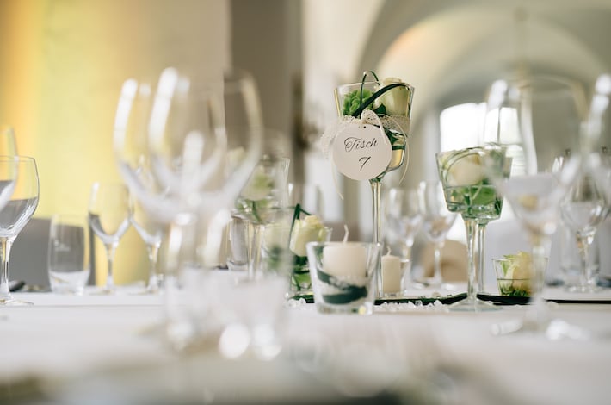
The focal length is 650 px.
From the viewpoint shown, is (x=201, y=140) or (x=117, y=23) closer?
(x=201, y=140)

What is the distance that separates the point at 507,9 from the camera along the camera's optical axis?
809cm

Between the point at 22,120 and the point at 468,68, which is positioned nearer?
the point at 22,120

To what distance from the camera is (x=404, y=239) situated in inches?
64.5

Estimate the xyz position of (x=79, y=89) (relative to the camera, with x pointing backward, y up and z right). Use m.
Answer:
(-3.20, 0.56, -1.11)

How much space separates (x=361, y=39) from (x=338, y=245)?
601 centimetres

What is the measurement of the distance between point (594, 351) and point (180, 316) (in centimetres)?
31

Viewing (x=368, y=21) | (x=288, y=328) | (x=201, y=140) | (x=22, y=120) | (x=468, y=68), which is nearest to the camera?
(x=201, y=140)

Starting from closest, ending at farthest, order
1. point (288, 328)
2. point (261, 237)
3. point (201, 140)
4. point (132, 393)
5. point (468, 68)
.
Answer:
point (132, 393) → point (201, 140) → point (288, 328) → point (261, 237) → point (468, 68)

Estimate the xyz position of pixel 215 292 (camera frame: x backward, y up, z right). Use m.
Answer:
(-0.51, -0.07, -0.07)

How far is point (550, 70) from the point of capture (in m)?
10.4

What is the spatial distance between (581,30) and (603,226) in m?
7.60

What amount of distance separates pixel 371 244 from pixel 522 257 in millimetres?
362

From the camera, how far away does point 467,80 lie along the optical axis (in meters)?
10.8

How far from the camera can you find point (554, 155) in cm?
57

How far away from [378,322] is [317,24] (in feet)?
17.2

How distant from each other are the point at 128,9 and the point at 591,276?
8.71 feet

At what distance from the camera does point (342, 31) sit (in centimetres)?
623

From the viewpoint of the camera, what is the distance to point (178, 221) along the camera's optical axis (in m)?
0.52

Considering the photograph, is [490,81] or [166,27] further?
[490,81]

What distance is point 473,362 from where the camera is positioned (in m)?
0.43

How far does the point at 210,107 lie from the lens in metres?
0.48

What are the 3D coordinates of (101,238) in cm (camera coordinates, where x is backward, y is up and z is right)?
(-123, -7, -38)
